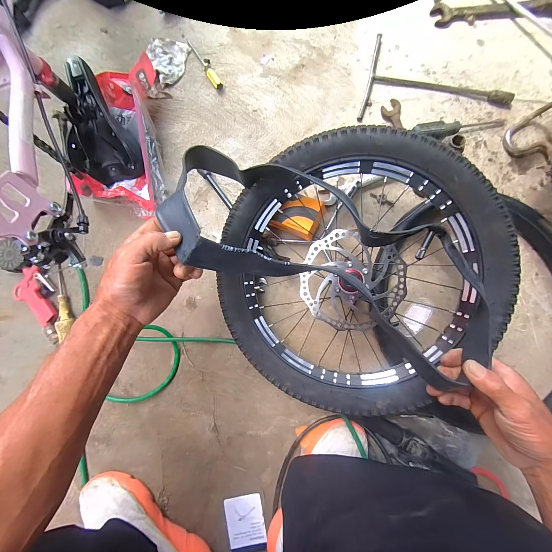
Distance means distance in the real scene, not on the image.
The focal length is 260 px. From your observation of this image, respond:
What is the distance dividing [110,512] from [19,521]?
1.077ft

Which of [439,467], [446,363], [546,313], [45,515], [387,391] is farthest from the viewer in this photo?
[546,313]

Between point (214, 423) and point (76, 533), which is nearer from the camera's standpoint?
point (76, 533)

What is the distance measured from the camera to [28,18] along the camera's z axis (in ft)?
2.235

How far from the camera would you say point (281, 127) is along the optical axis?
1.812ft

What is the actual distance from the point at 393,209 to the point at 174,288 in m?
0.438

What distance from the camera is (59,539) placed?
335 mm

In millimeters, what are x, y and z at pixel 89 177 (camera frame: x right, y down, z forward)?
(-378, -199, 521)

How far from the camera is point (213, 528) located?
0.491 metres

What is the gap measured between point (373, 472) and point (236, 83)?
744mm

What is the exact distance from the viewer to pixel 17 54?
352 millimetres

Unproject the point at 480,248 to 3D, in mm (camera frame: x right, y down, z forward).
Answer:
(290, -39, 366)

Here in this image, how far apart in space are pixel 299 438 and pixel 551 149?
0.759m

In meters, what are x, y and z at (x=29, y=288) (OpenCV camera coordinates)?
(-0.509, 0.027, 0.530)

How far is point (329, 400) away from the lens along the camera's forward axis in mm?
424

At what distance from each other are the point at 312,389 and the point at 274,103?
1.913 feet

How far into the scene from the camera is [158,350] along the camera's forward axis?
0.526m

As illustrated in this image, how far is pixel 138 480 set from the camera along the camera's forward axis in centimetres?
49.2

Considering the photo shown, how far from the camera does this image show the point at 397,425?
1.576 ft

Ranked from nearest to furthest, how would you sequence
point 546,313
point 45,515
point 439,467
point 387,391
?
point 45,515, point 387,391, point 439,467, point 546,313

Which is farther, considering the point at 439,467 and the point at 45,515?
the point at 439,467

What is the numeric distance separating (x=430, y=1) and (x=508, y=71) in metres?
0.222
